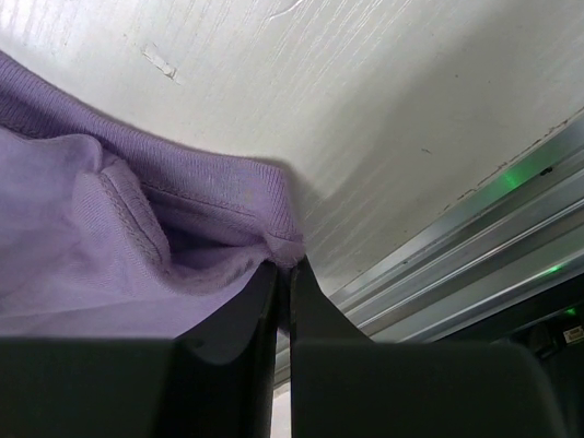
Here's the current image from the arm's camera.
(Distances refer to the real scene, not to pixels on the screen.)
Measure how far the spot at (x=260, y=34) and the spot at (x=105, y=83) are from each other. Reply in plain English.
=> The distance is about 4.7 centimetres.
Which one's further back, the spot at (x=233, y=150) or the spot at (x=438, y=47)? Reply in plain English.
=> The spot at (x=233, y=150), by depth.
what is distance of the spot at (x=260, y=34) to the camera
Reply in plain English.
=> The depth is 10.2 centimetres.
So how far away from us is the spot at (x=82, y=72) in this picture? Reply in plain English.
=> The depth is 11.6 centimetres.
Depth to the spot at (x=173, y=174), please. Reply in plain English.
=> 13.2 centimetres.
